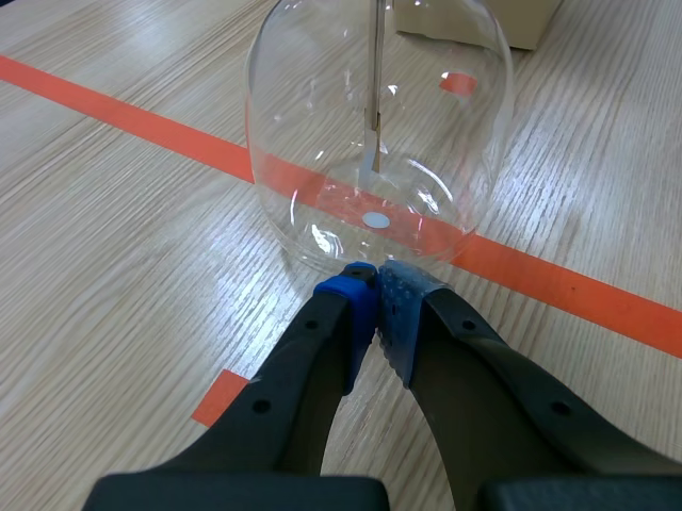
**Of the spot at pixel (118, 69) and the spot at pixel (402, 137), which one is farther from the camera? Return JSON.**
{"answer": "spot at pixel (118, 69)"}

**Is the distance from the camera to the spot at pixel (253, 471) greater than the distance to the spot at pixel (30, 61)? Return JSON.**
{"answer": false}

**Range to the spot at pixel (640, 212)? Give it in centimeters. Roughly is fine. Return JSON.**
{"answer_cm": 18}

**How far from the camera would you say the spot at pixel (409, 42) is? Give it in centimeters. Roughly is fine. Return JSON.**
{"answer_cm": 28}

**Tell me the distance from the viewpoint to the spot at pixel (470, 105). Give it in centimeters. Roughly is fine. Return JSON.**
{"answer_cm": 24}

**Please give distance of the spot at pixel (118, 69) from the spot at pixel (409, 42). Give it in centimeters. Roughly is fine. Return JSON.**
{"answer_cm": 20}

